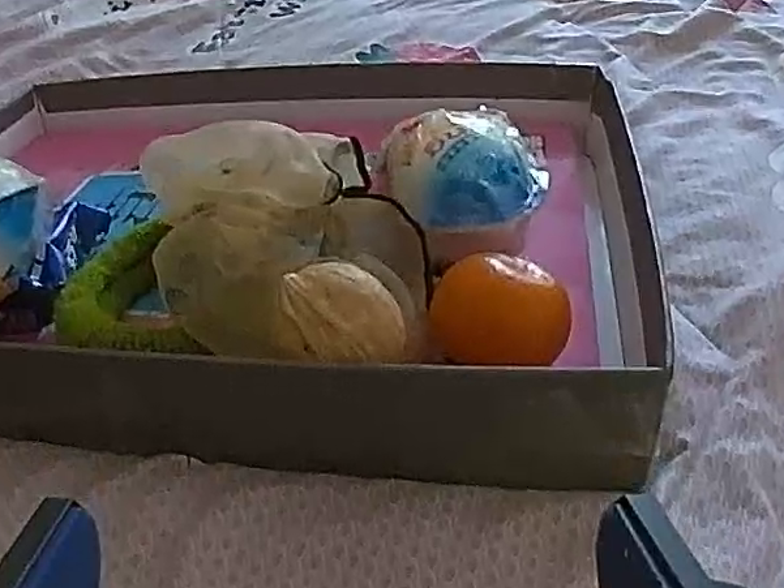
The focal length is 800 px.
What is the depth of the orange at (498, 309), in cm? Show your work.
Physical span ≈ 3.7 cm
Edges: (429, 309), (570, 309)
Apparent span = 570 − 429 = 141 px
Distance from the camera = focal length × physical span ÷ apparent span = 800 × 3.7 ÷ 141 = 21.0 cm
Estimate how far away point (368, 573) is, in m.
0.171
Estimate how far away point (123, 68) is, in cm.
50.5
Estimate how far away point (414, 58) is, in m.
0.474
